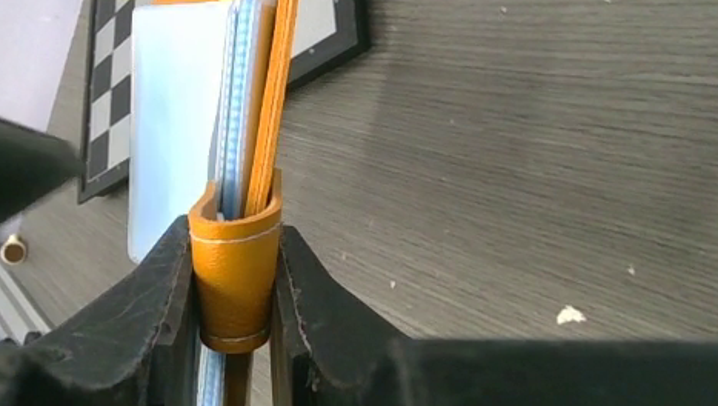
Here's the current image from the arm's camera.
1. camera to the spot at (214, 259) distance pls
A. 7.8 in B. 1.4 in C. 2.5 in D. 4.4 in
D
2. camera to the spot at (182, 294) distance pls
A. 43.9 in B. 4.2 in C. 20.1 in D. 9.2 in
B
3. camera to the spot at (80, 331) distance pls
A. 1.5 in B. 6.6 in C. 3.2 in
C
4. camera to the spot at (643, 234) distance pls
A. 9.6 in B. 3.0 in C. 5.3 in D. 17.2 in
A
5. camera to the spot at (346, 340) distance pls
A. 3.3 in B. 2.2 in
A
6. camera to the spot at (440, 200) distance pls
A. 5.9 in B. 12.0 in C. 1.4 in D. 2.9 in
B
